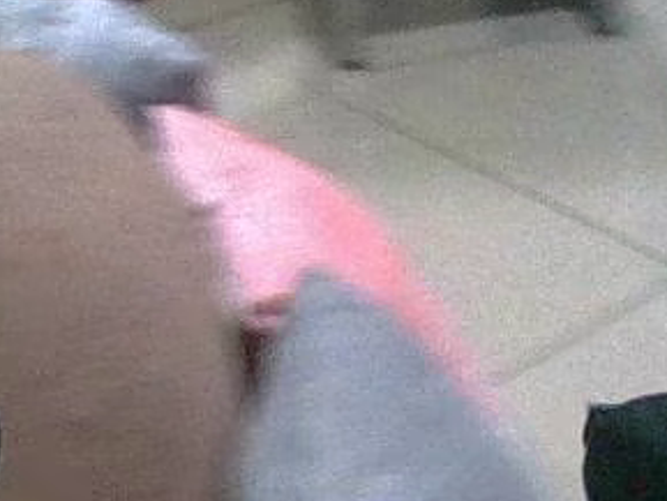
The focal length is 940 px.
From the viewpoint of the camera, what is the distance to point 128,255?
0.401 meters

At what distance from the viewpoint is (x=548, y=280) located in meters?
0.961

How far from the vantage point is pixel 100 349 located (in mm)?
340

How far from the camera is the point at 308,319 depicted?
0.373 meters

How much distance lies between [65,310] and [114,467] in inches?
2.93

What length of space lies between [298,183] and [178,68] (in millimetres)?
153

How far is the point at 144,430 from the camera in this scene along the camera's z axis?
32.3 cm

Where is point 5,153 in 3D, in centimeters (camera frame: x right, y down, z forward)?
(-16.2, -4.8, 45.8)

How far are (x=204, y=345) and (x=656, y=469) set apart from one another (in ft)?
0.992

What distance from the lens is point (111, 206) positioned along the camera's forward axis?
43.4 cm

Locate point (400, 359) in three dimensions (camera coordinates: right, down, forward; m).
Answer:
(0.024, 0.041, 0.356)

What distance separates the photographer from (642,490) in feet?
0.303

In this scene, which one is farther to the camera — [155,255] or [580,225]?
[580,225]

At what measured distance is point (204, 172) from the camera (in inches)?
23.91

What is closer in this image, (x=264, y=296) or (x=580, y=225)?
(x=264, y=296)

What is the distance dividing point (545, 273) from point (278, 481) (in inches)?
27.73

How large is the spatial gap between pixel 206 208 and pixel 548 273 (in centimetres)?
48.6

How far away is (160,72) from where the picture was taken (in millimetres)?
678

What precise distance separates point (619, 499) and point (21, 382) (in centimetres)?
25.7

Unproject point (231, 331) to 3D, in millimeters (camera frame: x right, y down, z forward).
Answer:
(-49, 39, 452)
